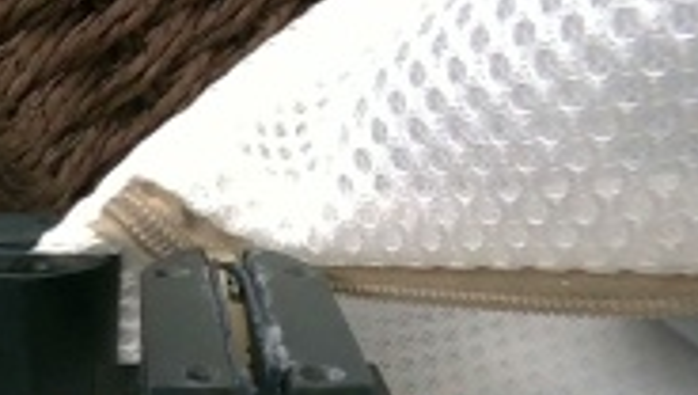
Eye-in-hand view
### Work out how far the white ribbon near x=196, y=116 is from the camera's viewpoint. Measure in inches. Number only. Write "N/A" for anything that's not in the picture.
N/A

### please estimate depth for the tan zipper near x=605, y=294
Measure in inches. Number only. Write "N/A" for anything that's not in the picture.
3

